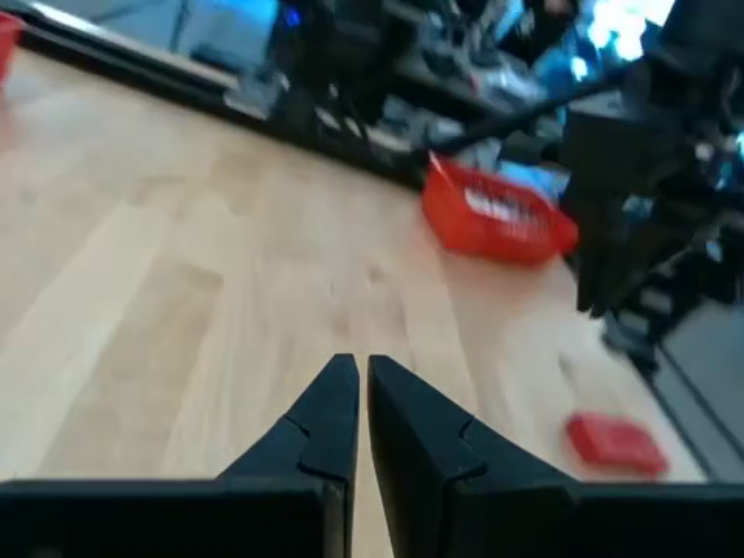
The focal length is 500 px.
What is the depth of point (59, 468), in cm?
20.9
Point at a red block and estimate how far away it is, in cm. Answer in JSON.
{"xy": [614, 444], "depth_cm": 33.0}
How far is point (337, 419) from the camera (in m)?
0.07
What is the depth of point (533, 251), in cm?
52.3
